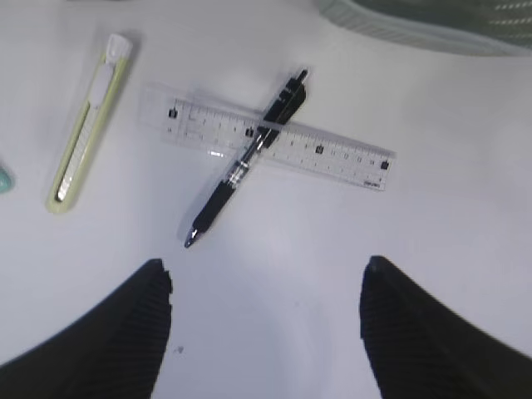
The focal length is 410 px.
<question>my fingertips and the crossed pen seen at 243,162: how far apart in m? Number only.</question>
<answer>0.159</answer>
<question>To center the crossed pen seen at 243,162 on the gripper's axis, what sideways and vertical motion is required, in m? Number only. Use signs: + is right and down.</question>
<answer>-0.011, 0.027</answer>
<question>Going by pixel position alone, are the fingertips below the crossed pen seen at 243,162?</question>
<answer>yes</answer>
